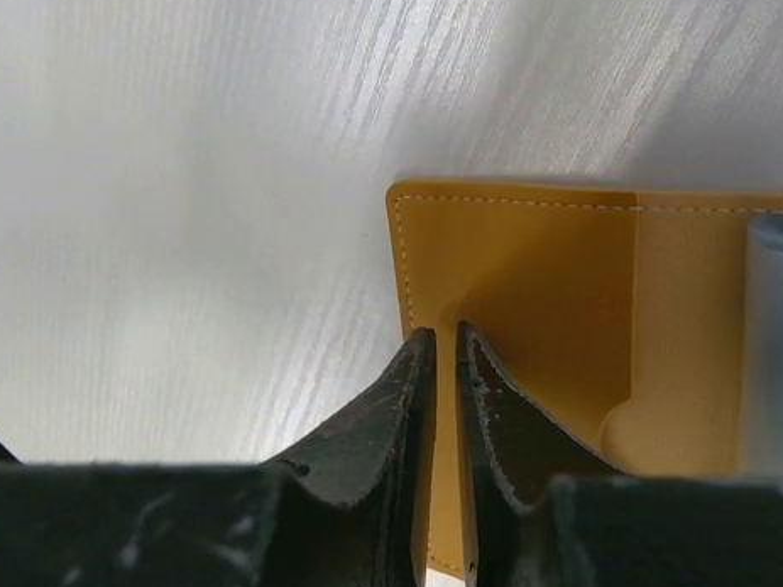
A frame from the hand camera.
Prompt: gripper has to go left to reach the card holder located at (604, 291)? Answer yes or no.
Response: no

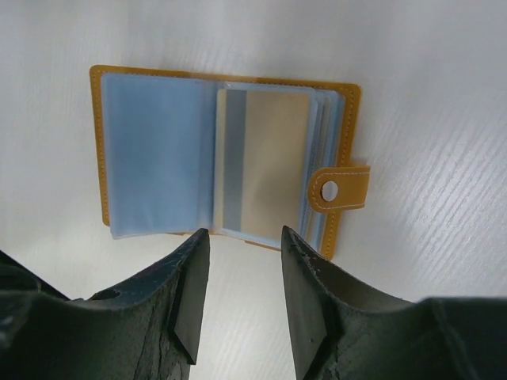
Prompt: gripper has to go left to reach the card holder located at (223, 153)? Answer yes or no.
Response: yes

